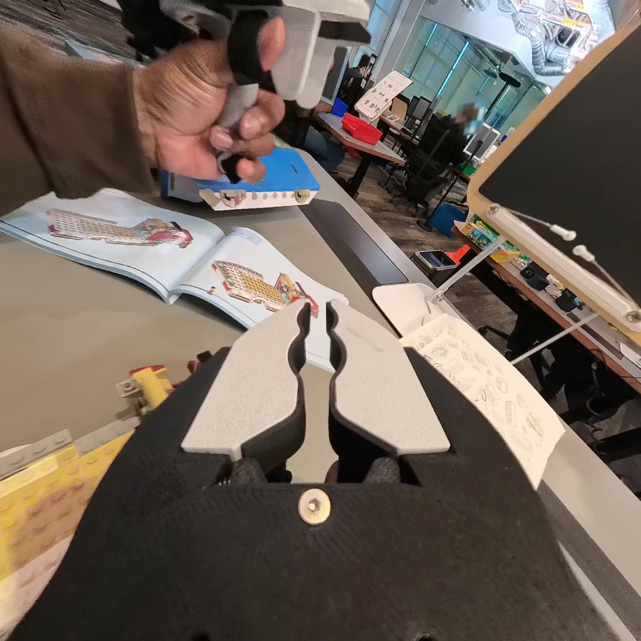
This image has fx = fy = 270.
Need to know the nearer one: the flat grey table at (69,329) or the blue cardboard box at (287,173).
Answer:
the flat grey table
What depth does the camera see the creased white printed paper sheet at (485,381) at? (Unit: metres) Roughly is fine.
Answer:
approx. 0.32 m
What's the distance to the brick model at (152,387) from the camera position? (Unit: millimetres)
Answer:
approx. 131 mm
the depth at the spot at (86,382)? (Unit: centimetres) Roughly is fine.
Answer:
approx. 18 cm
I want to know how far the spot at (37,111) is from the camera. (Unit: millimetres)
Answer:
approx. 181 mm
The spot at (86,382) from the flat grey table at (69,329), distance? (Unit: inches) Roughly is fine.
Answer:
approx. 2 in
